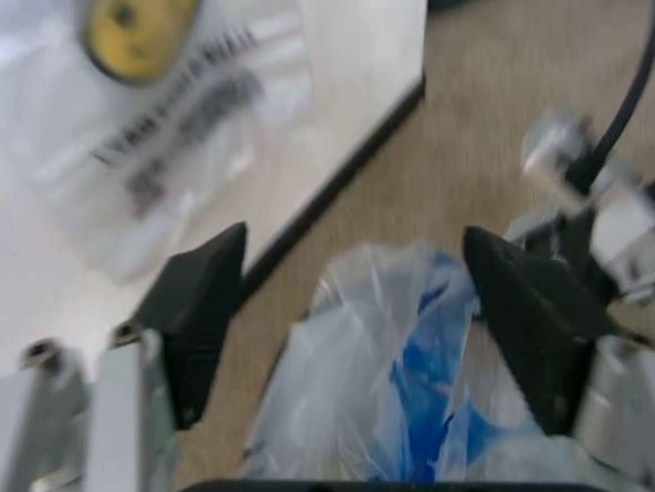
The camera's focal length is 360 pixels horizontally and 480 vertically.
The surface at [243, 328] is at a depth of 25.3 inches.
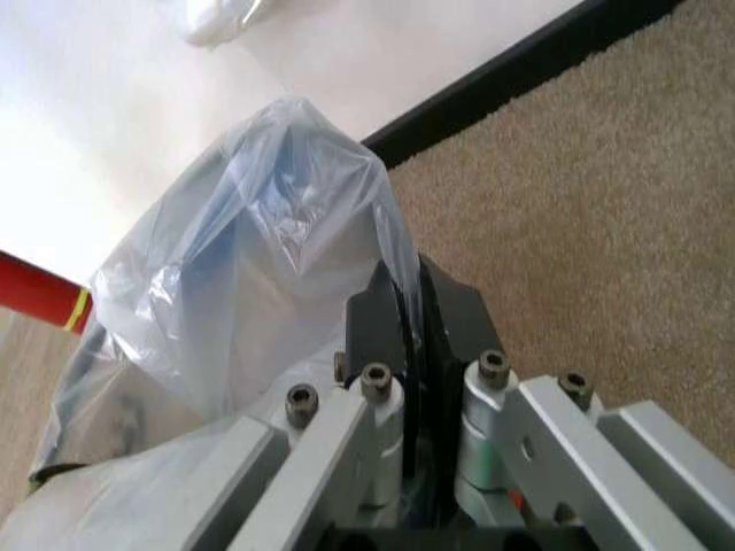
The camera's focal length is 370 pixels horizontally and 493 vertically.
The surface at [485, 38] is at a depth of 15.0 inches.
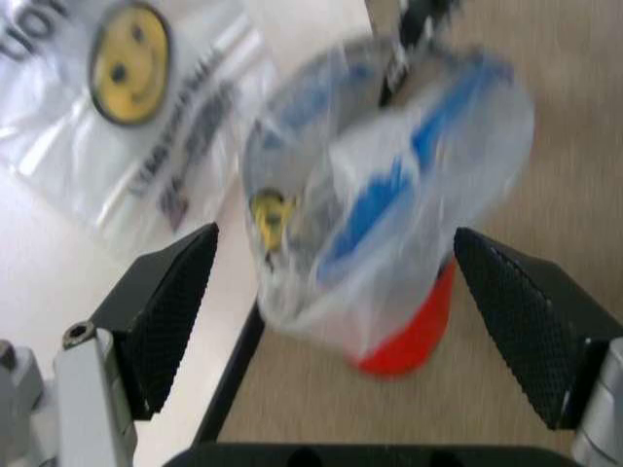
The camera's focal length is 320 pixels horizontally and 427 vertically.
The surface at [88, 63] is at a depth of 13.3 inches.
